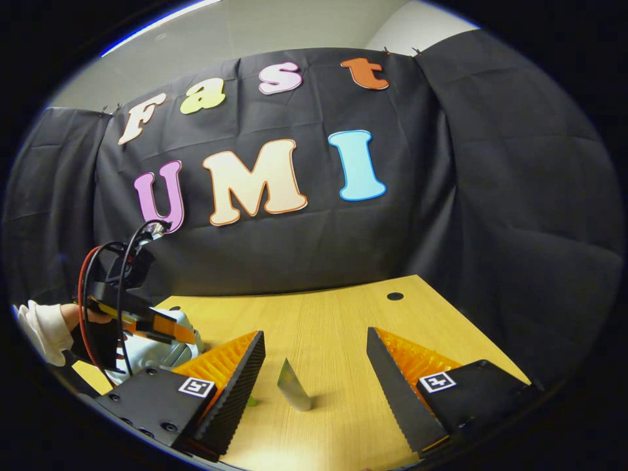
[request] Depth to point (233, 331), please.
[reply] About 0.514 m.
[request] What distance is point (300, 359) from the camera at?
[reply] About 0.392 m.
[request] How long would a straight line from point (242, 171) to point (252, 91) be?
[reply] About 0.429 m.
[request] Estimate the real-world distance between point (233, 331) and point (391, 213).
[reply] About 0.672 m.
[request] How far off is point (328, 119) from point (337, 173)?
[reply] About 0.250 m.
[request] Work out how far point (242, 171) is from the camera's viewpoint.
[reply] About 0.681 m.
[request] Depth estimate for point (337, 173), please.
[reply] About 0.690 m.
